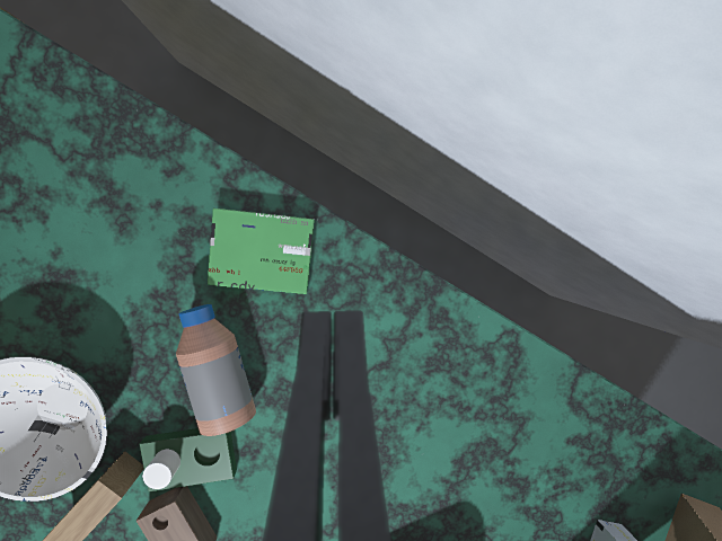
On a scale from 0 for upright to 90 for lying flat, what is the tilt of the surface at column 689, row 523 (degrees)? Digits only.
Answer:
26
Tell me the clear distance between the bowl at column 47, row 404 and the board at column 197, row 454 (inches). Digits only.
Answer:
1.4
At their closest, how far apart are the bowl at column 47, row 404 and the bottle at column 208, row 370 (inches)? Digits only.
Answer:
2.8
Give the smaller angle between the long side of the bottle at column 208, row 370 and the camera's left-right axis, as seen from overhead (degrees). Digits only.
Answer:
76
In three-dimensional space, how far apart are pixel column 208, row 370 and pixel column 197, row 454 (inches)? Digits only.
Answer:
4.6
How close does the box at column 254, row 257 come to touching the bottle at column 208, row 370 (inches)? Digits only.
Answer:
0.7
